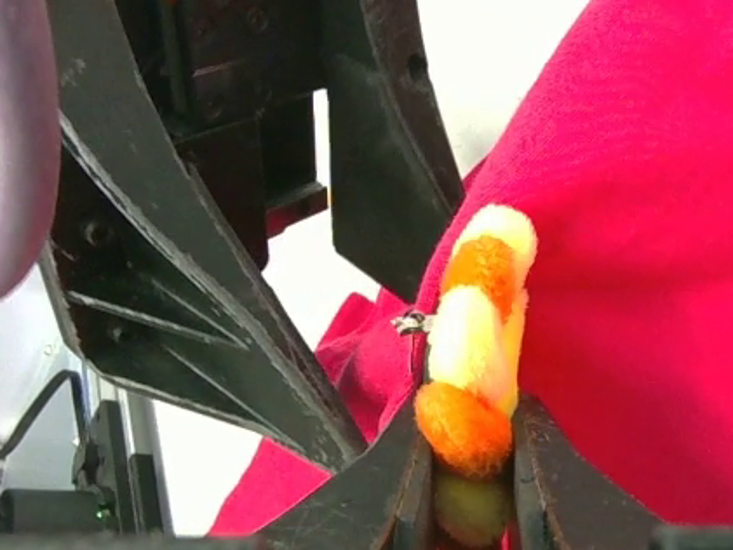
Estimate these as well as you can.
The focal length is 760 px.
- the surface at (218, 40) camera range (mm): 190
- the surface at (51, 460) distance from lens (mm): 618
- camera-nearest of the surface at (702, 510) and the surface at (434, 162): surface at (702, 510)
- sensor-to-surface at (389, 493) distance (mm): 90
